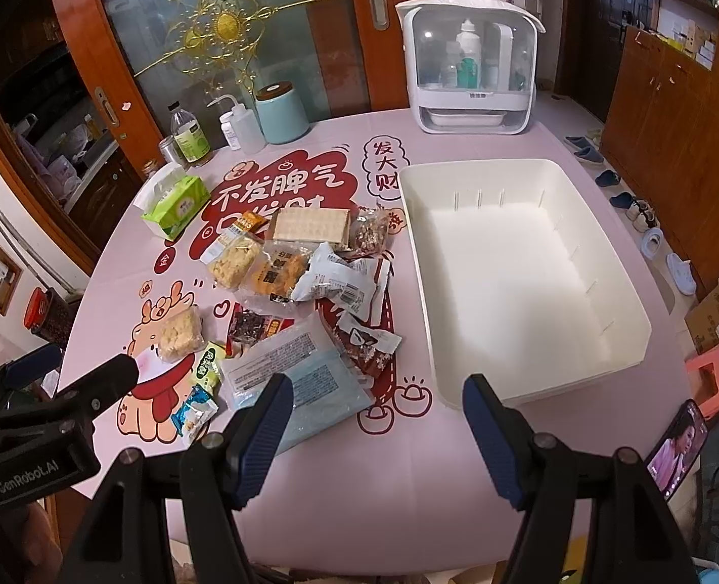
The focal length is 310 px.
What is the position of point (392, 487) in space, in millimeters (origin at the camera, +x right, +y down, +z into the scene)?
(31, 201, 271)

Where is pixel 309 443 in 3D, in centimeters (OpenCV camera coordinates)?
(-5.7, 16.7, 31.1)

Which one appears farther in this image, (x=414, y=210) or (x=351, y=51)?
(x=351, y=51)

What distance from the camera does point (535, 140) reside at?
1.776 ft

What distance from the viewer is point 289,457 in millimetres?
304

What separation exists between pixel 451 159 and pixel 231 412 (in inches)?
21.86

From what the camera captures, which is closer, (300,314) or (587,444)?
(587,444)

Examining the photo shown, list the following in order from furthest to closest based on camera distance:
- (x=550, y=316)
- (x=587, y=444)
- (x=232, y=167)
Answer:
(x=232, y=167), (x=550, y=316), (x=587, y=444)

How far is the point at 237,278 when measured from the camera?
1.420 ft

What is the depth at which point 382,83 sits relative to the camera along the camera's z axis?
0.646 metres

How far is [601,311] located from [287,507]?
44.0 centimetres

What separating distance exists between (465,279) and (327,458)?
0.275 metres

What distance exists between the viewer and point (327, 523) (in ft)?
0.847

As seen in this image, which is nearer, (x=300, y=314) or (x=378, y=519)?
(x=378, y=519)

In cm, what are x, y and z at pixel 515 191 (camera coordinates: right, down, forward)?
(23.9, -15.7, 41.7)

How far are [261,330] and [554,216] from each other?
456 mm

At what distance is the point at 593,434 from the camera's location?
0.247m

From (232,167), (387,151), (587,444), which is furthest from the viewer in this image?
(232,167)

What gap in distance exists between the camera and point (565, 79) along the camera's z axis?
2.063m

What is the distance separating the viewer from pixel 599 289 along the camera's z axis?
30.4 centimetres

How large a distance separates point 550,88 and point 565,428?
3495mm

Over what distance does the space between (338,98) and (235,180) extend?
0.353m

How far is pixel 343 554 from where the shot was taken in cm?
23.6
